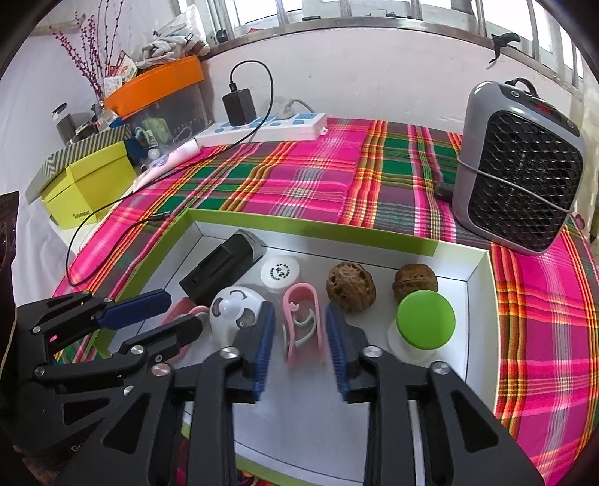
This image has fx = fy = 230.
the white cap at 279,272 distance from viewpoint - 14.7 cm
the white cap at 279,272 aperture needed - 2.6 cm
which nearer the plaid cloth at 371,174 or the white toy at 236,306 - the white toy
